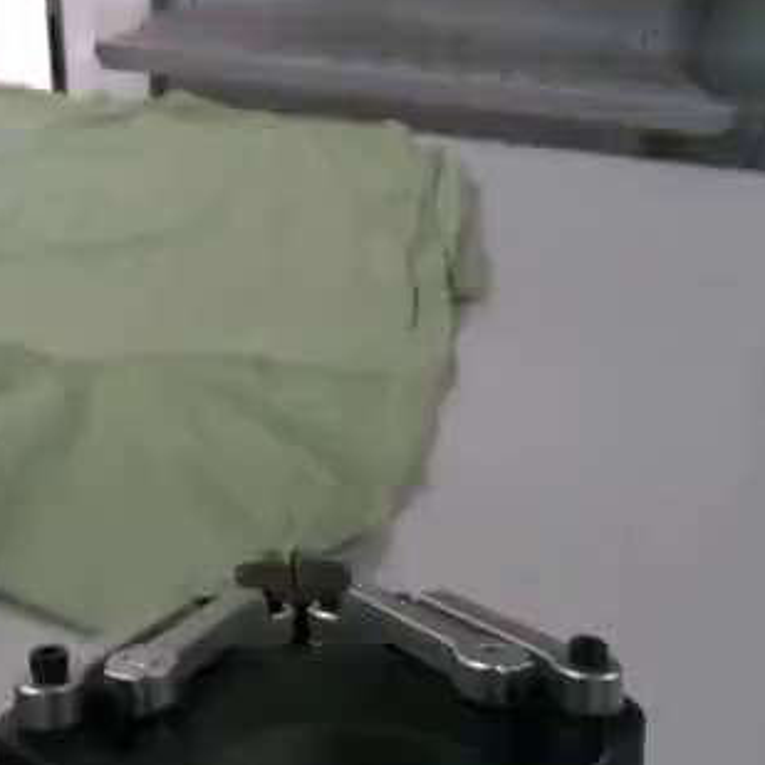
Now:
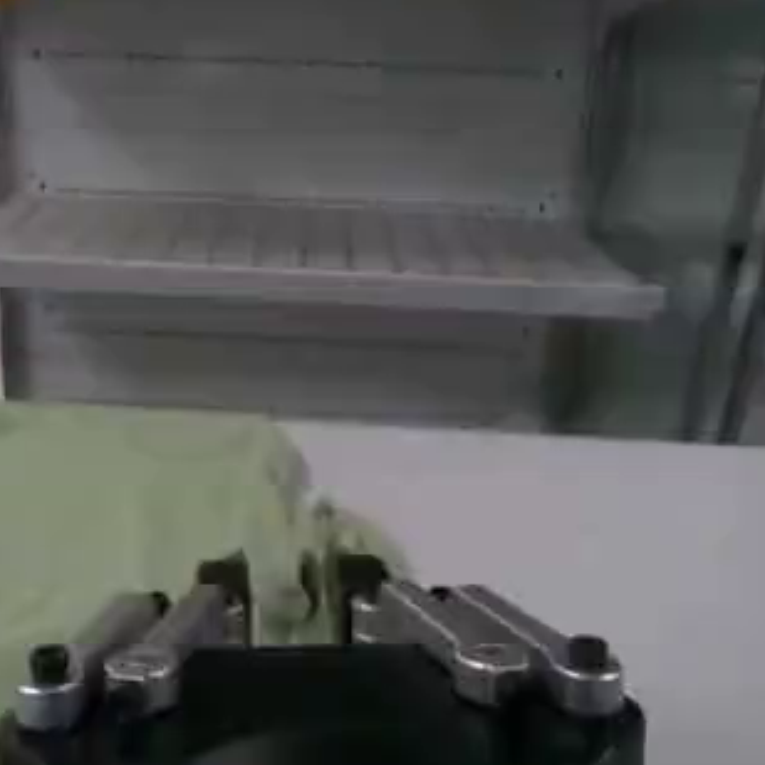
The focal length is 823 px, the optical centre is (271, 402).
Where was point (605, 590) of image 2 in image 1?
[601, 212]
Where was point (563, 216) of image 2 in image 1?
[661, 49]
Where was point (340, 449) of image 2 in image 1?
[448, 147]
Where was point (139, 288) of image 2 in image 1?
[285, 82]
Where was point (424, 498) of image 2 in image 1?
[499, 171]
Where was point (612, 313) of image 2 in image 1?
[686, 129]
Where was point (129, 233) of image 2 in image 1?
[276, 39]
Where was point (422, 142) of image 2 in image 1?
out of view
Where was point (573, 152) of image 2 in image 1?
out of view
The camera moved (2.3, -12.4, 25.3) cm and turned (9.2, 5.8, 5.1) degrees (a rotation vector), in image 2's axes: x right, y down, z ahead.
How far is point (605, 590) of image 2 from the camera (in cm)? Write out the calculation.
Match in image 1: (601, 212)
Lens distortion: small
Without the rotation = (601, 212) rotated by (-9.2, -5.8, -5.1) degrees = (490, 328)
Parallax in y = 328 - 590 = -262 px
Pixels from centre = 328 - 402 = -74 px
Depth = (focal length * move down - pixels from centre * move ahead) / parallax = (823 * (-12.4) - (-74) * 25.3) / (-262) = (-10205.2 - (-1872.2)) / (-262) = -8333 / (-262) = 31.8 cm
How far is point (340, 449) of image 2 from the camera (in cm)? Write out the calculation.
Match in image 1: (448, 147)
Lens distortion: small
Without the rotation = (448, 147) rotated by (-9.2, -5.8, -5.1) degrees = (341, 279)
Parallax in y = 279 - 449 = -170 px
Pixels from centre = 279 - 402 = -123 px
Depth = (focal length * move down - pixels from centre * move ahead) / parallax = (823 * (-12.4) - (-123) * 25.3) / (-170) = (-10205.2 - (-3111.9)) / (-170) = -7093.3 / (-170) = 41.7 cm
